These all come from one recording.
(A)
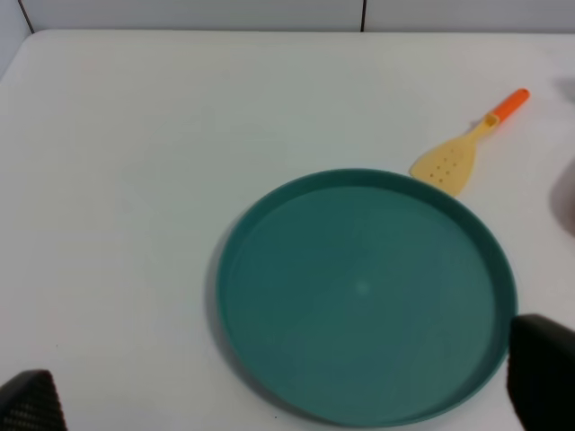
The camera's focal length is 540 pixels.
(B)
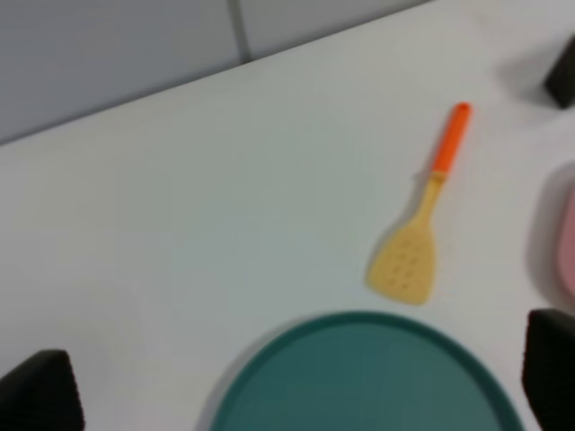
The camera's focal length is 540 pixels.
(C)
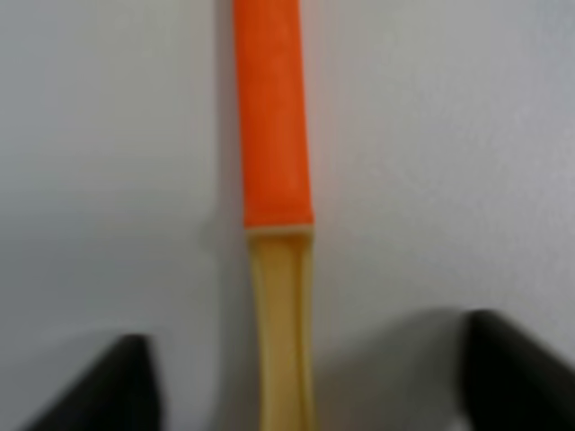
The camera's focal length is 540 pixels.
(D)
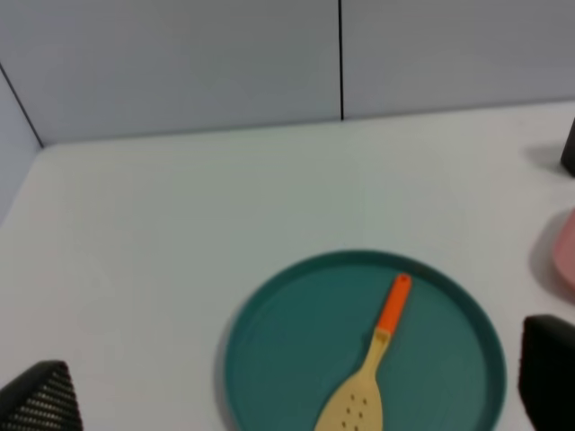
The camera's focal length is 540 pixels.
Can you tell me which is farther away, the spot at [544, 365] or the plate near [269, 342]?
the plate near [269, 342]
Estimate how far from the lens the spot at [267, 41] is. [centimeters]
roughly 66.3 cm
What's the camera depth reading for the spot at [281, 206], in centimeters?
roughly 64.7 cm
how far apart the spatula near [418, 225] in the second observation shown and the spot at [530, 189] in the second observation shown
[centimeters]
roughly 9.8 cm
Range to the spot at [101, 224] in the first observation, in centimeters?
roughly 47.4 cm
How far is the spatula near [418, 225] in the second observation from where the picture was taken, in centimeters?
roughly 44.9 cm
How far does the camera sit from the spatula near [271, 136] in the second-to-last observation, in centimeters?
roughly 11.5 cm
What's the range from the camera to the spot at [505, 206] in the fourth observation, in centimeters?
roughly 62.1 cm
